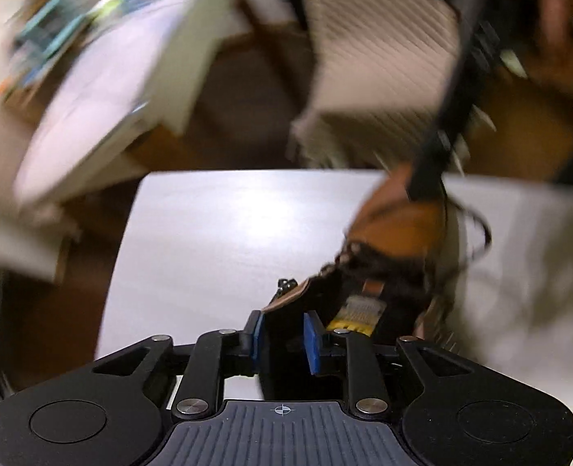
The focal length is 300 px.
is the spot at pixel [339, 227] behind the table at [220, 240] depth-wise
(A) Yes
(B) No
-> B
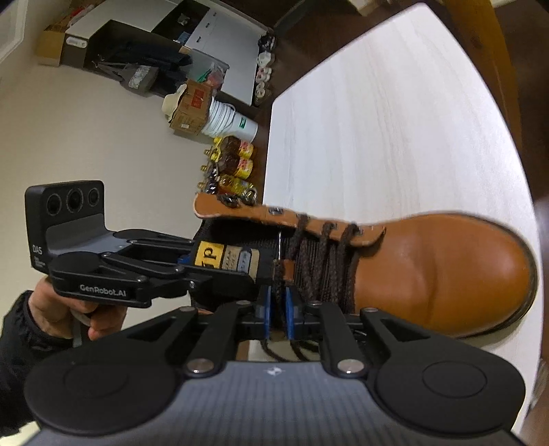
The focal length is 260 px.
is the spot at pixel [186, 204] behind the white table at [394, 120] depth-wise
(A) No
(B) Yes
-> B
